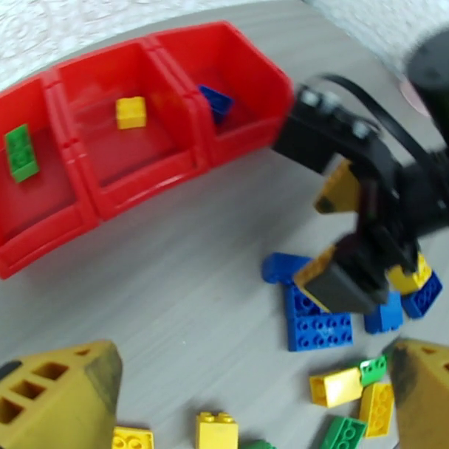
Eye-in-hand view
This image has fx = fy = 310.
Drawing a vertical line through the blue brick at (385, 318), how many of the green lego at (18, 144) and the blue brick at (385, 318) lie strictly to its left in the picture: one or none?
Options: one | none
one
With x increasing rightward in the image, would sorting the list [the blue brick at (385, 318), the green lego at (18, 144)] by ascending x leave it unchanged?
Options: no | yes
no
If I flick the yellow brick at (340, 387) sideways toward whichever left-or-right border of the image is closest, does it go left or right?
Options: right | left
right
Which of the yellow brick at (340, 387) or the green lego at (18, 144) has the larger y coordinate if y increases downward in the image?
Options: the green lego | the yellow brick
the yellow brick
